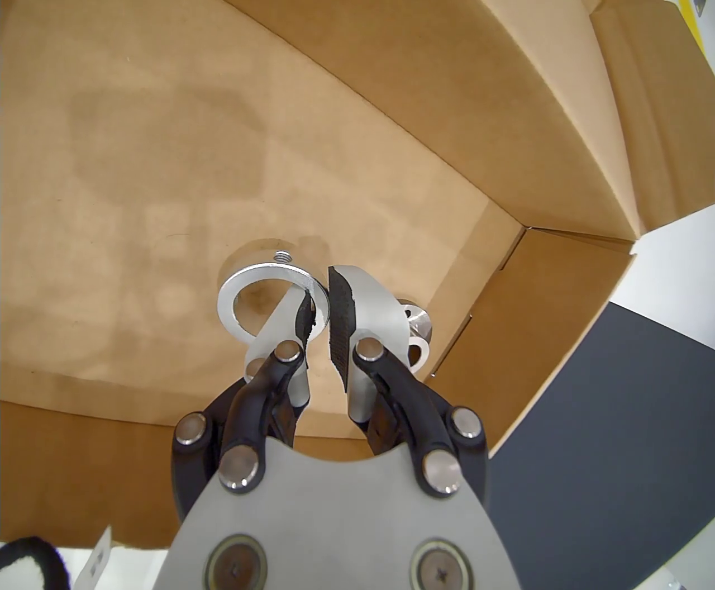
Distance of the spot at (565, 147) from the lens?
about 3.8in

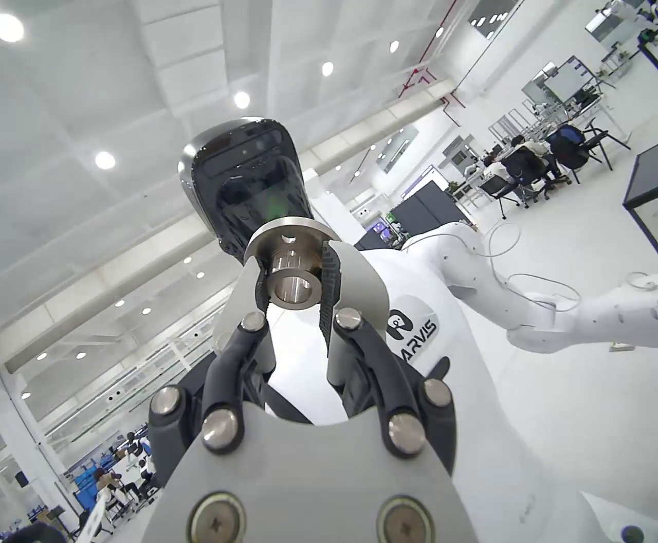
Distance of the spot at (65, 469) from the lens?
about 165.4in

